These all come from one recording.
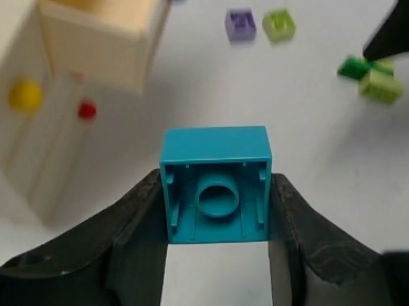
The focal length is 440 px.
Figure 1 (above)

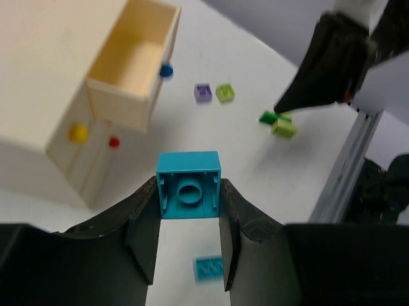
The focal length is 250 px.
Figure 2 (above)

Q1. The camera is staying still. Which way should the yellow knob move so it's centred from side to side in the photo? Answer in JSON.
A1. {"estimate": "right"}

